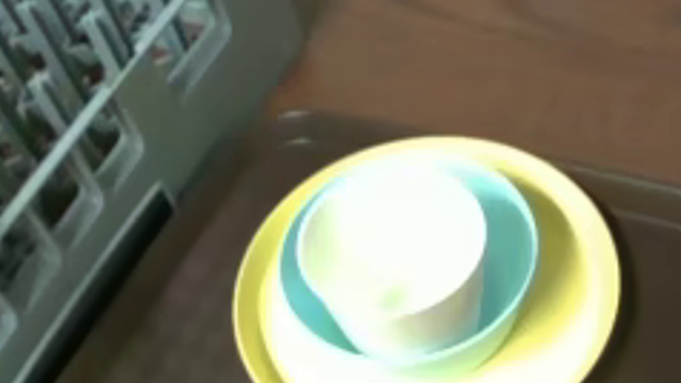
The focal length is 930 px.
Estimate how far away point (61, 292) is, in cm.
47.7
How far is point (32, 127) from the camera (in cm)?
61.5
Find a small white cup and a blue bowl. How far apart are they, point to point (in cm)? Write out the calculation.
Small white cup: at (396, 224), depth ≈ 38.0 cm
Blue bowl: at (510, 261), depth ≈ 40.6 cm
Gap in the image plane ≈ 5.6 cm
Depth gap = 40.6 - 38.0 = 2.6 cm
Distance = sqrt(gap in the image plane^2 + depth gap^2) = sqrt(5.6^2 + 2.6^2) = 6.2 cm
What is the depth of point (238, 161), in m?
0.55
